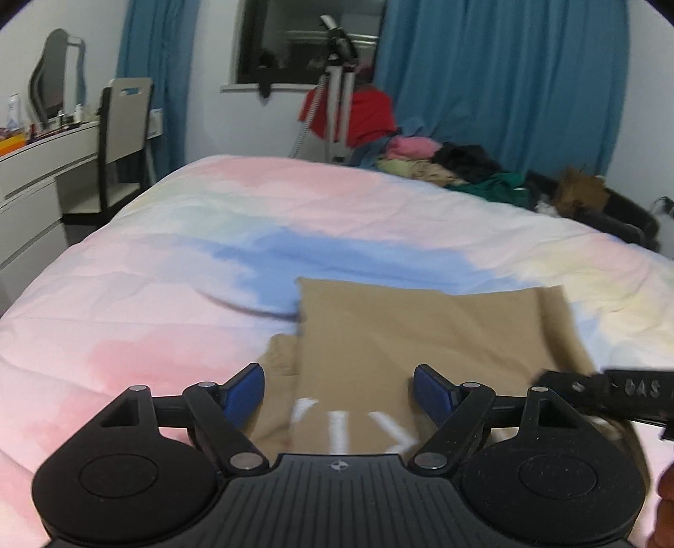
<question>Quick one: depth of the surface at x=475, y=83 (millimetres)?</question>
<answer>Looks like 1295 mm.</answer>
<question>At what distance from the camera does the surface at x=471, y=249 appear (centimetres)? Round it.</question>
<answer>It's 42 cm away.</answer>
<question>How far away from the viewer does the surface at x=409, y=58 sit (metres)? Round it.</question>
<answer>1.22 m, roughly.</answer>
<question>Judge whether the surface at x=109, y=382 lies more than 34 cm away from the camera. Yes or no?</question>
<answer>no</answer>
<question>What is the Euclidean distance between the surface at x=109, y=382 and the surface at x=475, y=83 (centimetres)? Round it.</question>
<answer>185 cm or so.</answer>
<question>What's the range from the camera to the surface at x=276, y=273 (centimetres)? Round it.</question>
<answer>Approximately 30 cm.</answer>
